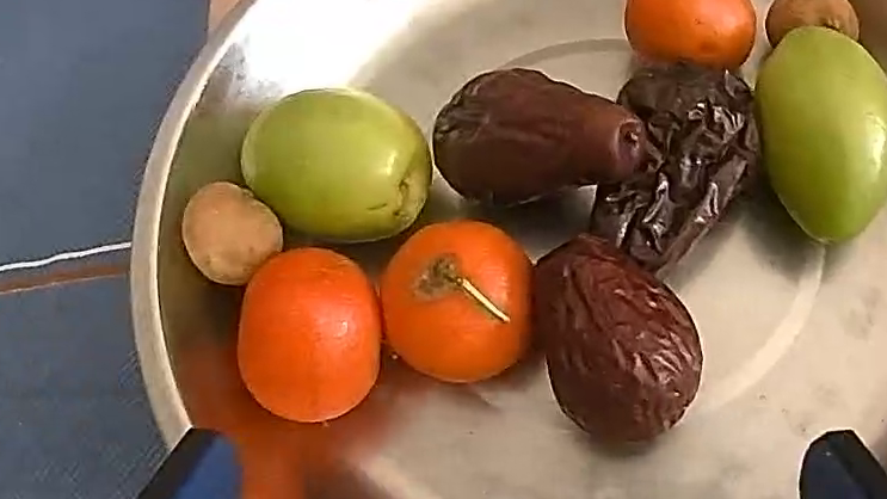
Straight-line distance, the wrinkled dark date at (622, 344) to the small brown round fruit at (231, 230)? 0.094 meters
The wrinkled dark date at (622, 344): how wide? 0.031 meters
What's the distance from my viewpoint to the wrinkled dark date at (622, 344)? 0.141 meters
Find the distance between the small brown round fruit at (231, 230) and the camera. 0.165 meters
